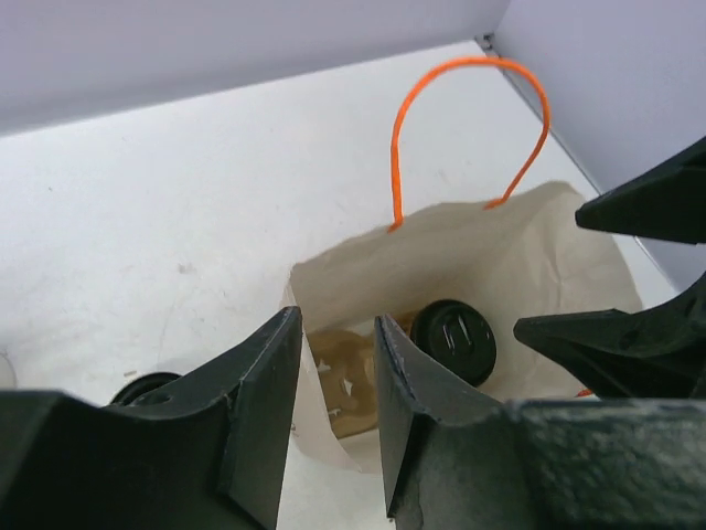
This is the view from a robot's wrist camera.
Query: Not the pixel distance, the real one: how far is the black lid at pixel (453, 340) from the surface at (156, 135)?
Result: 472 mm
Query: Which is nearer to us in this shot, the surface at (55, 63) or the black lid at pixel (453, 340)?
Result: The black lid at pixel (453, 340)
Query: Is the surface at (164, 350) nearer than 300 mm to the camera or not? Answer yes or no.
Result: No
Query: Estimate the distance between the camera and the surface at (156, 135).
Result: 584 mm
